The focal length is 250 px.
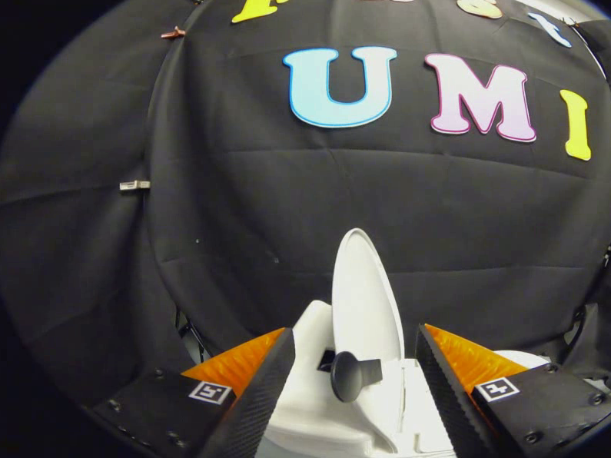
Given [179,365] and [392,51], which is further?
[179,365]

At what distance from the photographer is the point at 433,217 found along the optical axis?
62.9 cm

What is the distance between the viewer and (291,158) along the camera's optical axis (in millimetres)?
663

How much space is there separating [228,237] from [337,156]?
0.434m

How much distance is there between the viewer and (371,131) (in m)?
0.609

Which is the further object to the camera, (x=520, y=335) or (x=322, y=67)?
(x=520, y=335)

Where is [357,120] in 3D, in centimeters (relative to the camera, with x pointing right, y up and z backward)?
(12.6, 33.4, -60.5)

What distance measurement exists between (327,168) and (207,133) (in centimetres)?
39.6

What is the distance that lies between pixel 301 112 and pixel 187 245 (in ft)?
1.997

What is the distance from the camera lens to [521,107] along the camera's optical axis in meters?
0.461

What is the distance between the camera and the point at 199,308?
87.6 cm

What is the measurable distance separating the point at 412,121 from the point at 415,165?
0.145 metres

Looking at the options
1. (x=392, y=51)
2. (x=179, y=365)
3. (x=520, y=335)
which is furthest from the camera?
(x=179, y=365)

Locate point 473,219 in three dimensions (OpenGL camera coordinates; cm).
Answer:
(47.3, 3.3, -60.0)

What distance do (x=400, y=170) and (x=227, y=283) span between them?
0.700 m

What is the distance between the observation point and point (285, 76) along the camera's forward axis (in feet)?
1.964

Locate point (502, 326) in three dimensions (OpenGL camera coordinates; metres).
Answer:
(0.702, -0.430, -0.652)

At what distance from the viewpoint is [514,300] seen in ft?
2.026

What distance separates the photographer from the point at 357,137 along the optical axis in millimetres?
619

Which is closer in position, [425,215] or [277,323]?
[425,215]

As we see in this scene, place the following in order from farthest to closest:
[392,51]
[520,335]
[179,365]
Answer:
[179,365]
[520,335]
[392,51]

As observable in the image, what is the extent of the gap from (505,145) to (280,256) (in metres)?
0.774

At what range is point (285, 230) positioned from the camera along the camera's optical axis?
718 millimetres
